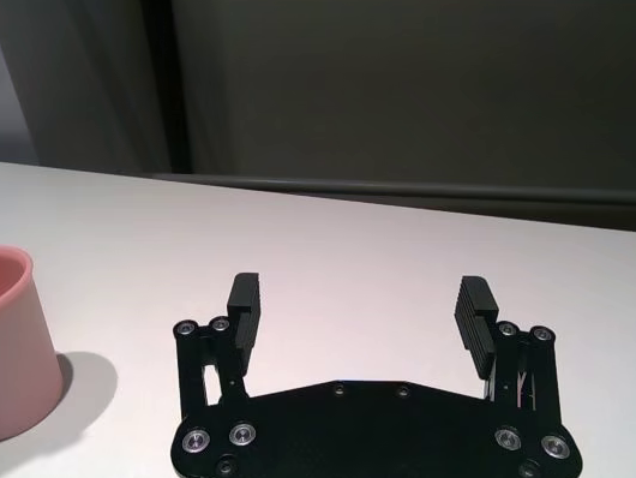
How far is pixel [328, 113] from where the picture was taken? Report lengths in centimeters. 90 cm
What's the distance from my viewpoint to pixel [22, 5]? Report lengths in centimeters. 58 cm
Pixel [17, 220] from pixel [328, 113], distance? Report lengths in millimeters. 590 mm
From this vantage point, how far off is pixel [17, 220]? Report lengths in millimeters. 445 mm
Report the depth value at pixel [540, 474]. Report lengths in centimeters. 10 cm
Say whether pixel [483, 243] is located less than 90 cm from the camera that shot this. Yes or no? yes
